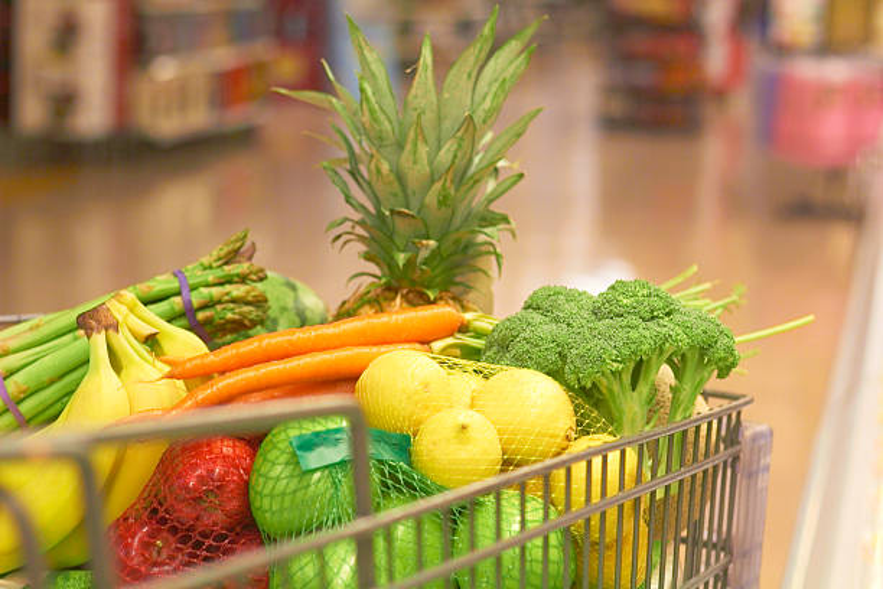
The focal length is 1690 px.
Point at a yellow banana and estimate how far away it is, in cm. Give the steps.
Pixel: (133, 455)
Opposite edges: (84, 562), (150, 357)
Apparent size = √((150 - 84)² + (562 - 357)²) = 215 px
Physical size ≈ 12.3 cm
Depth = focal length × physical size / apparent size = 1690 × 12.3 / 215 = 96.7 cm
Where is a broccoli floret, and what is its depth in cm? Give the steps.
Pixel: (615, 347)
Opposite edges: (491, 332), (736, 364)
Apparent size = √((736 - 491)² + (364 - 332)²) = 247 px
Physical size ≈ 14.0 cm
Depth = focal length × physical size / apparent size = 1690 × 14.0 / 247 = 95.8 cm
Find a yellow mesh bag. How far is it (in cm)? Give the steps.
Pixel: (472, 415)
Opposite edges: (357, 397), (611, 432)
Apparent size = √((611 - 357)² + (432 - 397)²) = 256 px
Physical size ≈ 14.1 cm
Depth = focal length × physical size / apparent size = 1690 × 14.1 / 256 = 93.1 cm
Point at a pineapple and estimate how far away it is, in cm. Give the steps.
Pixel: (424, 171)
Opposite edges: (398, 306), (497, 9)
Apparent size = √((497 - 398)² + (306 - 9)²) = 313 px
Physical size ≈ 21.5 cm
Depth = focal length × physical size / apparent size = 1690 × 21.5 / 313 = 116.1 cm
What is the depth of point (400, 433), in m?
0.932
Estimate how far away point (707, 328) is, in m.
0.951
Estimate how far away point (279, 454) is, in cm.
92.1
